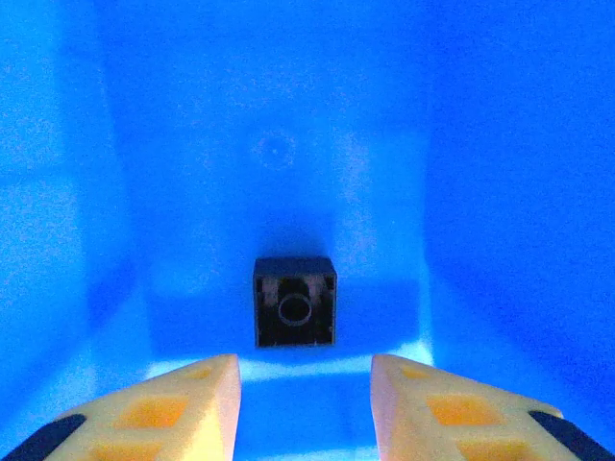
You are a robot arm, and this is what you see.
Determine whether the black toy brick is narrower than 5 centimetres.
Yes.
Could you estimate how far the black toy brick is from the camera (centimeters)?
14.6 centimetres.
